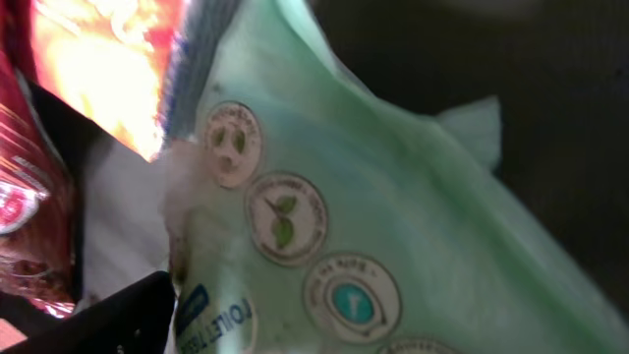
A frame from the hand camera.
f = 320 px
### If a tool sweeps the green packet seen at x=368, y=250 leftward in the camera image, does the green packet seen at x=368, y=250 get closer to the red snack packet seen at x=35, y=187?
yes

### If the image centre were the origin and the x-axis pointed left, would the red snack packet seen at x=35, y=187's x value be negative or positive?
positive

